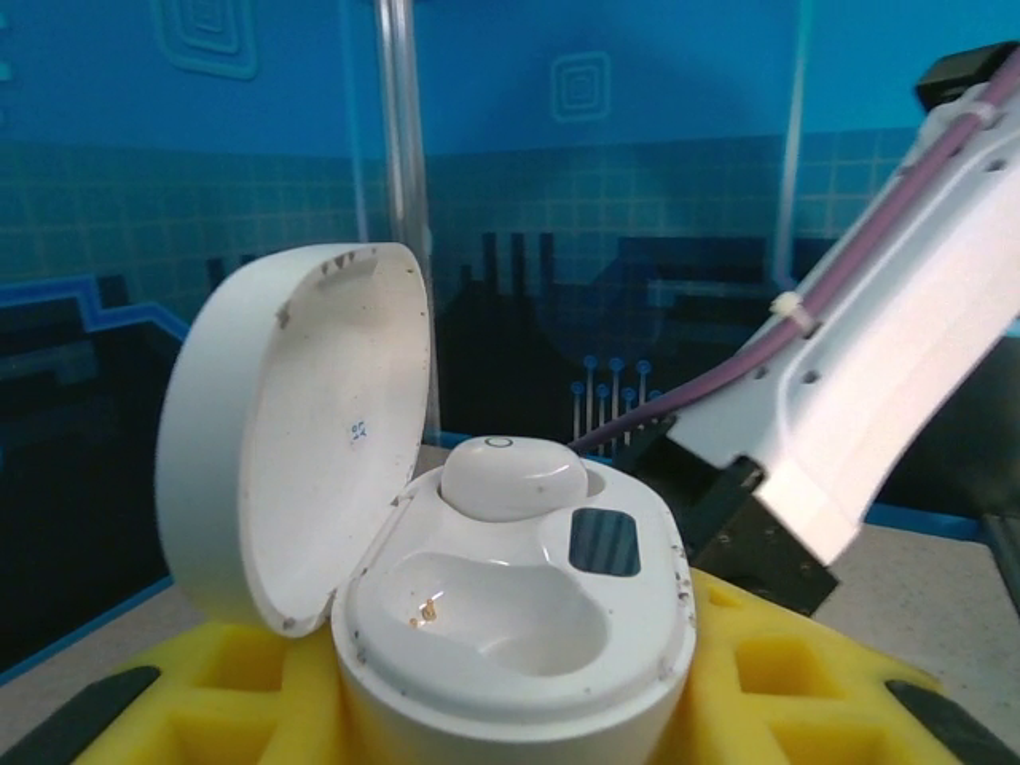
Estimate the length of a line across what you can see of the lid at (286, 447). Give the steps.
Physical size ≈ 3.8 cm
Edges: (248, 621), (331, 244)
Size in the image = √((331 − 248)² + (621 − 244)²) = 386 px
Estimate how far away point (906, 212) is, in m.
0.213
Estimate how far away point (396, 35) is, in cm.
81.8
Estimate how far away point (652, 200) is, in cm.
74.9
